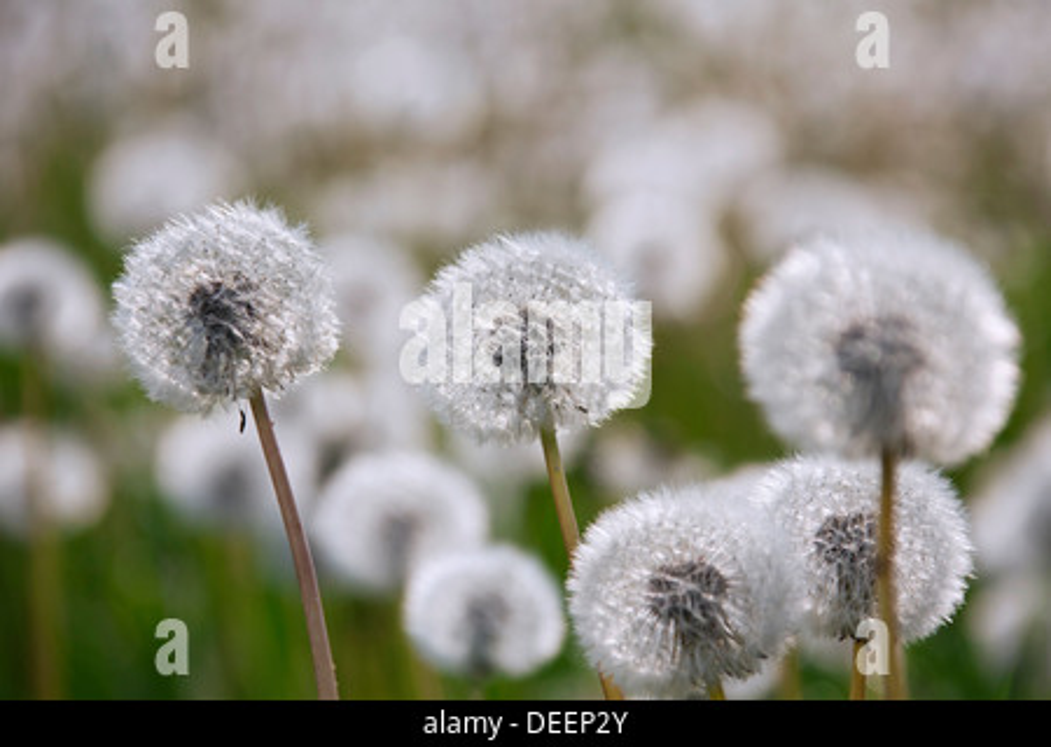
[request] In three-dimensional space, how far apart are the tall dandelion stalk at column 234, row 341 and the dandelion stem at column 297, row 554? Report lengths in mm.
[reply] 48 mm
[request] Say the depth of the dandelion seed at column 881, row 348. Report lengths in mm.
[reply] It's roughly 313 mm from the lens.
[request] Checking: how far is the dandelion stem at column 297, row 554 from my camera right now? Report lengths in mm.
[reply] It's roughly 351 mm from the lens.
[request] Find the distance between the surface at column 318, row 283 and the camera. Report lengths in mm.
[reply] That's 381 mm.
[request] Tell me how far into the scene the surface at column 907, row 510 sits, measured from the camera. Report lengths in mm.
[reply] Somewhere near 354 mm.
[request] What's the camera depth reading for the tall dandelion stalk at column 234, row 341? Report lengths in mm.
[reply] 373 mm from the camera.
